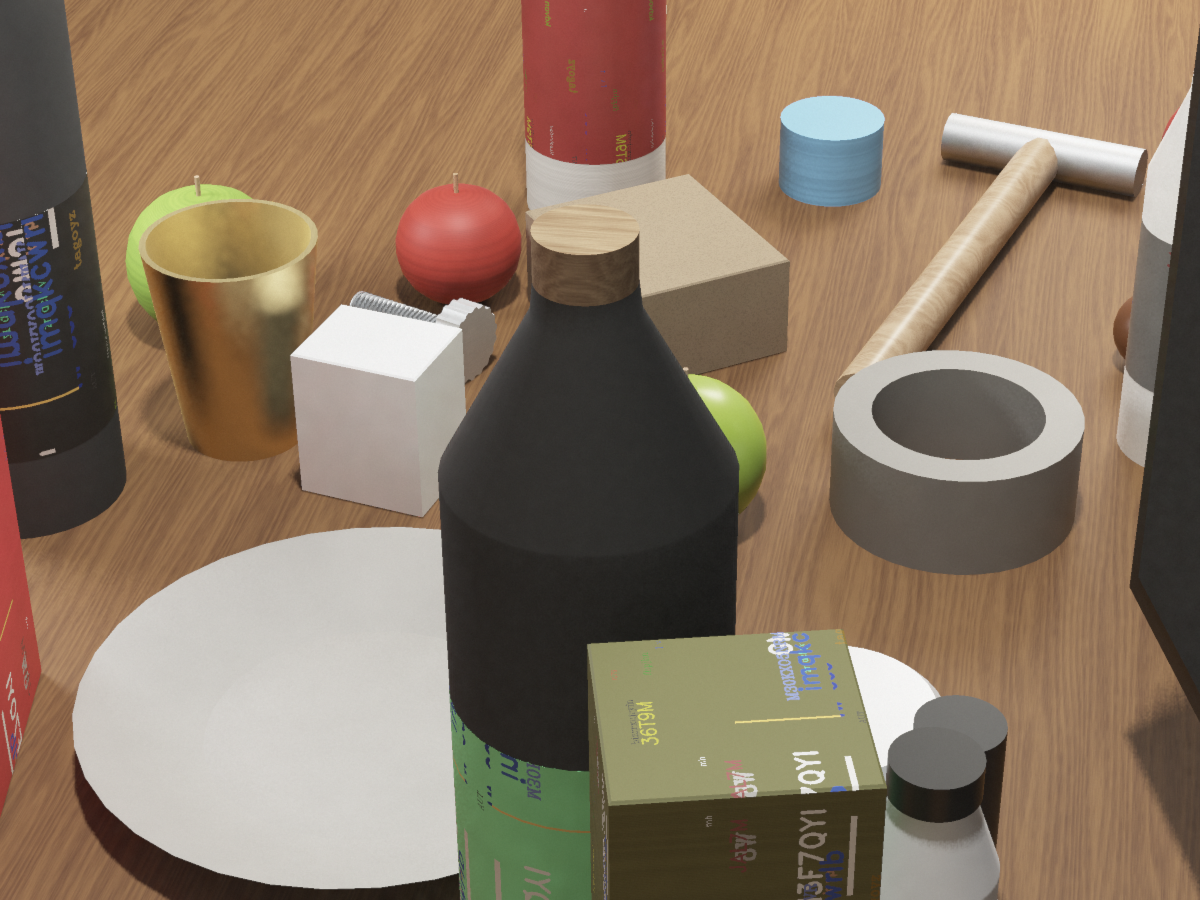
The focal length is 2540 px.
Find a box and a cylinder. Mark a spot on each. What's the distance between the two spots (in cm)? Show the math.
Box: pixel (377, 407), depth ≈ 111.3 cm
Cylinder: pixel (831, 151), depth ≈ 136.9 cm
Difference in the image plane ≈ 26.3 cm
Depth difference = 136.9 - 111.3 = 25.6 cm
Total distance = sqrt(difference in the image plane^2 + depth difference^2) = sqrt(26.3^2 + 25.6^2) = 36.7 cm
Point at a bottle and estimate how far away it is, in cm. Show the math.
Location: (570, 547)
Opposite edges: (442, 552), (736, 552)
Span in the image = 736 - 442 = 294 px
Actual span ≈ 8.5 cm
Depth = focal length * actual span / span in the image = 2540 * 8.5 / 294 = 73.4 cm
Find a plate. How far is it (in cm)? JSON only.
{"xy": [285, 714], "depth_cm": 101.3}
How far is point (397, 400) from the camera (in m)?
1.11
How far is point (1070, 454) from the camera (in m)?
1.09
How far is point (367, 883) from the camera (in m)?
0.90
